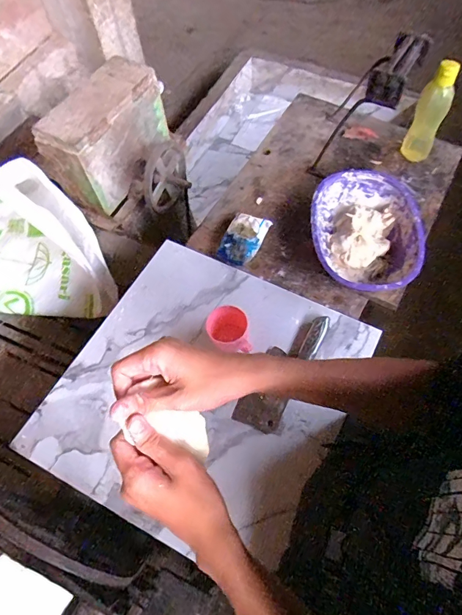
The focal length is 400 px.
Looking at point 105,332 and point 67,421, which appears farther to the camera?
point 105,332

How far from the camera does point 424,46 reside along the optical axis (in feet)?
2.767

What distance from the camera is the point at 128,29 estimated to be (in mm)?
1839

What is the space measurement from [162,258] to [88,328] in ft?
1.726

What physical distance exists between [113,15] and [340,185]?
146.7cm

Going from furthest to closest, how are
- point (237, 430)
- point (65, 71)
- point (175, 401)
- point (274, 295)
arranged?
point (65, 71)
point (274, 295)
point (237, 430)
point (175, 401)

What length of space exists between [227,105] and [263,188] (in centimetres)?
164.2

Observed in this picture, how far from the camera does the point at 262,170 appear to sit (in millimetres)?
1023

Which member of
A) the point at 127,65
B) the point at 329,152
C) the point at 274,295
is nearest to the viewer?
the point at 274,295

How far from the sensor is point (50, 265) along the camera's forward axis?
1.186 meters

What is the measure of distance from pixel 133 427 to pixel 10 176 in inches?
48.67

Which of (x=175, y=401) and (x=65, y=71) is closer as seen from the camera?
(x=175, y=401)

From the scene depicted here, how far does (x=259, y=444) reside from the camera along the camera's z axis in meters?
0.673

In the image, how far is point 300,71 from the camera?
2383mm

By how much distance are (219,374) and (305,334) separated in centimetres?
40.8

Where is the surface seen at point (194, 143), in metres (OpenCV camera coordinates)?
(-0.198, -0.915, 2.310)

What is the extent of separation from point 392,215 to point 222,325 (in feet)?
1.550

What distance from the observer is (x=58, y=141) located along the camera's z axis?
1004mm

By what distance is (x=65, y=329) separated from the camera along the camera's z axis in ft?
4.195

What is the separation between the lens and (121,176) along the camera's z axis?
3.852ft

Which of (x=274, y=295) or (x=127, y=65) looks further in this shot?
(x=127, y=65)

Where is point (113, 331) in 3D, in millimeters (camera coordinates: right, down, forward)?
(-231, 49, 816)

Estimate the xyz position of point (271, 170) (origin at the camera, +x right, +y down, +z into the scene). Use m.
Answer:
(0.104, -0.345, 1.021)
